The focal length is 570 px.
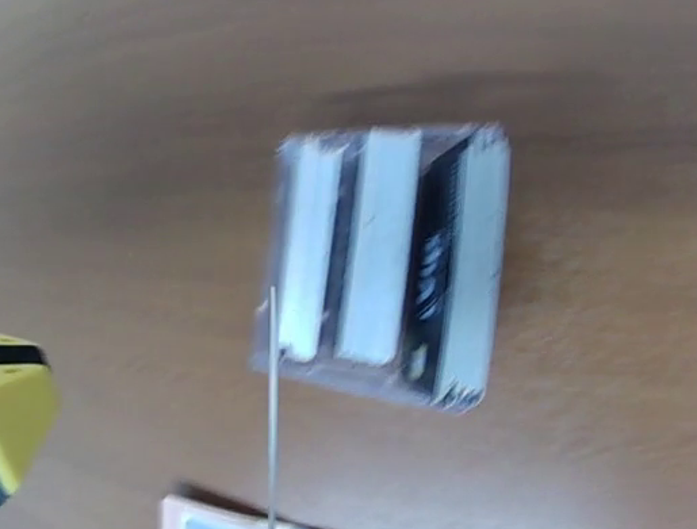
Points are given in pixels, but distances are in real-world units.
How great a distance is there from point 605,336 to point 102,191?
31.1 centimetres

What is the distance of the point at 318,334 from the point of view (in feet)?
0.734

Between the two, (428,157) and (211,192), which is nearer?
(428,157)

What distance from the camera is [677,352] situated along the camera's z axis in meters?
0.222

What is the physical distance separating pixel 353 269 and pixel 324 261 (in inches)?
0.65

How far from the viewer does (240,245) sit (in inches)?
12.11

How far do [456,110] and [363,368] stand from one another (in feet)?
0.451

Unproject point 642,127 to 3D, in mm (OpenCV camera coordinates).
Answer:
(141, -63, 237)

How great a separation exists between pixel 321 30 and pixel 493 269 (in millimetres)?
186

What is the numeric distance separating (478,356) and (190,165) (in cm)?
21.5

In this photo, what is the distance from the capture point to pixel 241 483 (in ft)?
0.965

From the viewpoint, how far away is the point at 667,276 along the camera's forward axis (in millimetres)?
227

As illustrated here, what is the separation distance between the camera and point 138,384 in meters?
0.325

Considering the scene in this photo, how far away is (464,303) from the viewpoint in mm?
188

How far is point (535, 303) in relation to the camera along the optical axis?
0.250m

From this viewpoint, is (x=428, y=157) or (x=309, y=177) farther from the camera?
(x=309, y=177)

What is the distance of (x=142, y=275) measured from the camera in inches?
13.02

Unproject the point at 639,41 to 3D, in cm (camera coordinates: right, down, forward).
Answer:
(14.9, -11.0, 24.0)

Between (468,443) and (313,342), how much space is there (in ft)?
0.307

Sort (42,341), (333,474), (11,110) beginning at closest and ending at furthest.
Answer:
(333,474)
(42,341)
(11,110)

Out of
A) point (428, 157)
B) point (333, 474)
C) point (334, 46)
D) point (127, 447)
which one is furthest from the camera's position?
point (127, 447)

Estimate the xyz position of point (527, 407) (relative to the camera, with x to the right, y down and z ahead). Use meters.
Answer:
(0.083, 0.065, 0.246)

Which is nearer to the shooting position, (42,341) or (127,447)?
(127,447)
